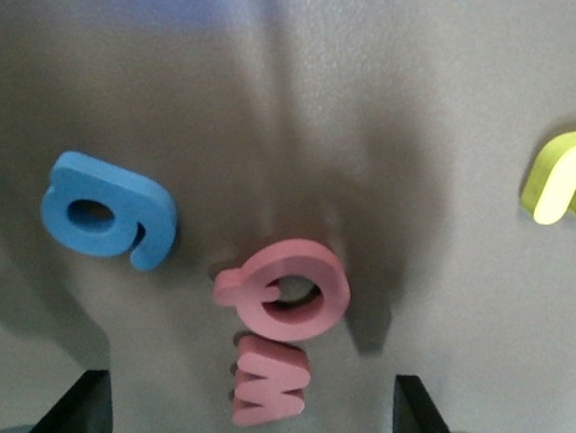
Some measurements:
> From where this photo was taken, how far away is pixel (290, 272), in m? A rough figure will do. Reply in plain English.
In this image, the depth of pixel (290, 272) is roughly 0.13 meters.
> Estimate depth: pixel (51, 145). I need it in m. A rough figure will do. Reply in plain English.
In camera coordinates, pixel (51, 145) has a depth of 0.12 meters.
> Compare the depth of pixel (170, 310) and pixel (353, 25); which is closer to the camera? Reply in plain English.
Depth-wise, of pixel (170, 310) and pixel (353, 25), the nearer is pixel (353, 25).
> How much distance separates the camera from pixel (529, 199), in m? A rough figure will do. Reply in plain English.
The photo places pixel (529, 199) at a depth of 0.13 meters.
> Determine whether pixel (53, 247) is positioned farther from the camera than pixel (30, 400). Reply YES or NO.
NO
